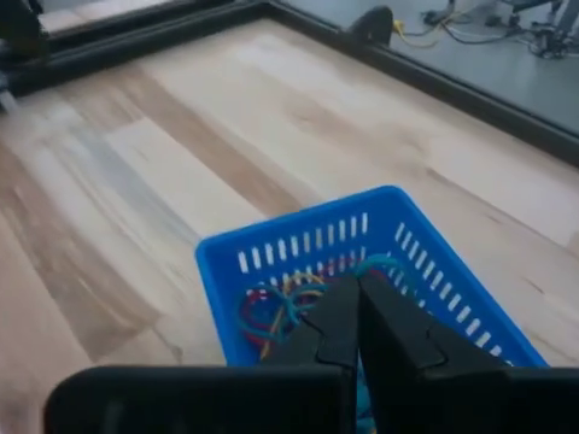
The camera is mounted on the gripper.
Input: Pixel (134, 128) and pixel (317, 336): distance? (in cm) Format: JSON
Output: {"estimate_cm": 32.8}
Input: Pixel (492, 42) and pixel (332, 174): distance? (in cm) Format: JSON
Output: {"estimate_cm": 274.5}
Input: Pixel (438, 141) and pixel (31, 362): distance? (in cm) Format: JSON
Output: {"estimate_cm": 32.3}
Input: Of pixel (317, 336) and pixel (134, 128), which one is farther from the camera? Format: JSON
Output: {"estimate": "pixel (134, 128)"}
